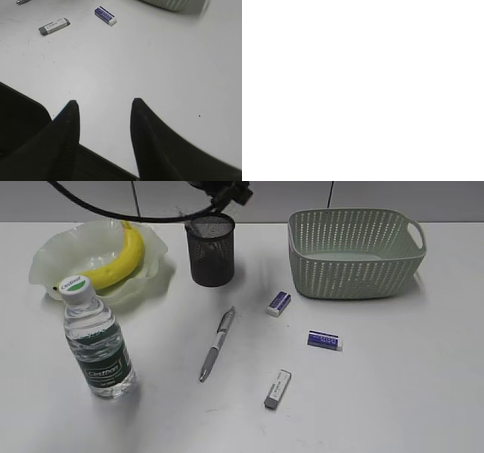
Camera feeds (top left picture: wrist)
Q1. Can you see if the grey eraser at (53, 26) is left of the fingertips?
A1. yes

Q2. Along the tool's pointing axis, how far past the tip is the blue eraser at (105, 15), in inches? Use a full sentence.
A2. Depth-wise, along the approach, the blue eraser at (105, 15) lies in front of the fingers by 13.8 in.

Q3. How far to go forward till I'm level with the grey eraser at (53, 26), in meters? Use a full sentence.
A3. To be level with the grey eraser at (53, 26), the gripper must still advance 0.318 m.

